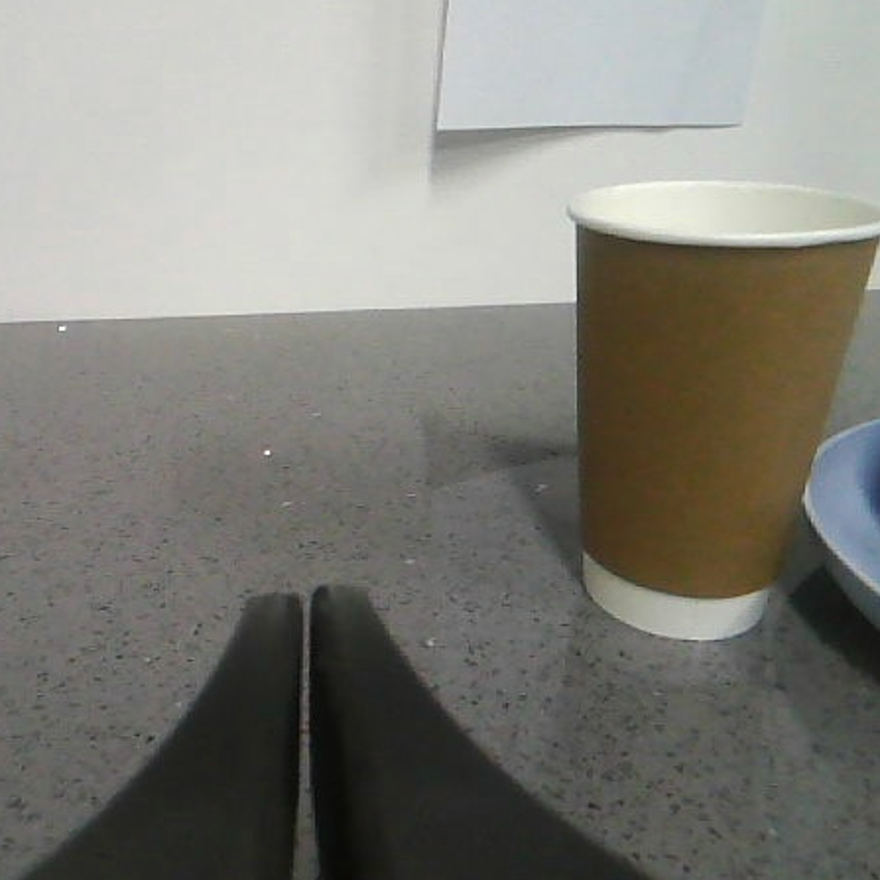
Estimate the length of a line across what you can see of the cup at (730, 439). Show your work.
Physical span ≈ 14.4 cm
Endpoints: (730, 182), (730, 636)
Apparent span = 636 - 182 = 454 px
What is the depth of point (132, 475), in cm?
40.0
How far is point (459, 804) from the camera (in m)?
0.073
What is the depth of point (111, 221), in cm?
61.6
